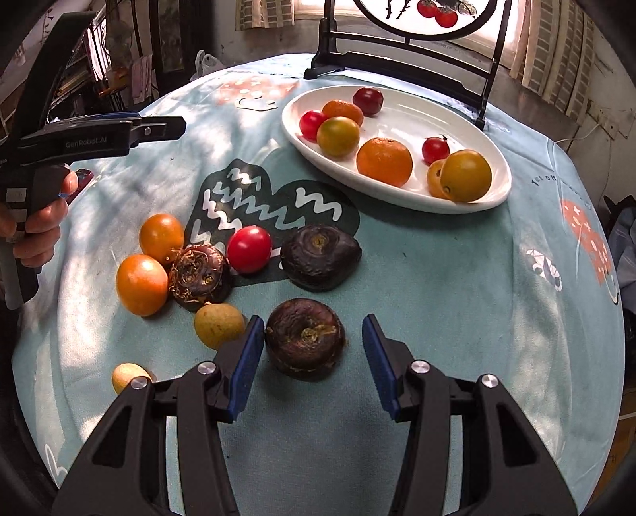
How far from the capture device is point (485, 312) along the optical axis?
0.136 m

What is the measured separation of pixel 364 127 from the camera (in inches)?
10.16

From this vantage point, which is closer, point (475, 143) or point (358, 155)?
point (358, 155)

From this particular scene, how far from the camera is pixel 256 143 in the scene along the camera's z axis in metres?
0.240

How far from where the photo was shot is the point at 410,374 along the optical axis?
0.238 feet

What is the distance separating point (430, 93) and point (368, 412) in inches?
22.23

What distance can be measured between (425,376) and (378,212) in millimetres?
141

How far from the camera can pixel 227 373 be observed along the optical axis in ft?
0.245

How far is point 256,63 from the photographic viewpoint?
18.95 inches

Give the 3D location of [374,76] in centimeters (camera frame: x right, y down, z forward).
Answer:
(13.5, -41.5, 42.7)

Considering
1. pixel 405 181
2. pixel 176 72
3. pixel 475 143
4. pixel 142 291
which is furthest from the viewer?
pixel 176 72

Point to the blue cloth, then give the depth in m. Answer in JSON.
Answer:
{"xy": [437, 278], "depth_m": 0.152}

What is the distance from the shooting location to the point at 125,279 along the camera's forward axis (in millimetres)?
116

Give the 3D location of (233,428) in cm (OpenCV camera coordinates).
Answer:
(-4.3, 8.9, 10.0)

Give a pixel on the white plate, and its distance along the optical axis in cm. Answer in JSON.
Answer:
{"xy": [398, 199], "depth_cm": 15.6}

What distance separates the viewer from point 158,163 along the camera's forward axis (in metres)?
0.232

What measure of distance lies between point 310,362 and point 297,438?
44mm

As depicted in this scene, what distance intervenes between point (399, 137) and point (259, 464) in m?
0.322

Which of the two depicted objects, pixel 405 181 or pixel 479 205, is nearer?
pixel 479 205
